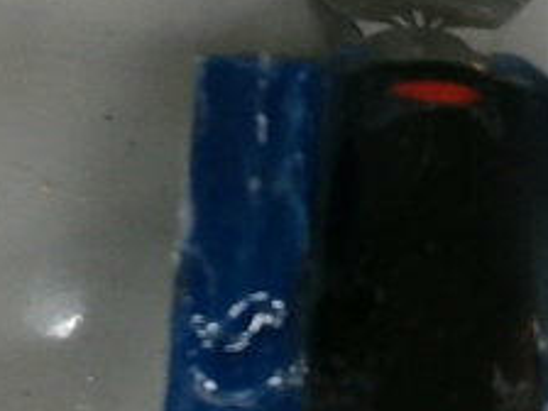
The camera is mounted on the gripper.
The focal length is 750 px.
The spot at (1, 255) has a depth from the camera of five inches.
The spot at (40, 167) has a depth from the camera of five inches.
The spot at (45, 157) sits five inches from the camera.
From the camera's viewpoint, the closer of the spot at (74, 233) and the spot at (174, 351) is the spot at (174, 351).
Measured from the camera, the spot at (218, 123) is three inches away.
The spot at (329, 326) appears at a camera distance of three inches.
The actual distance between the spot at (218, 123) and the spot at (74, 233) is close to two inches.
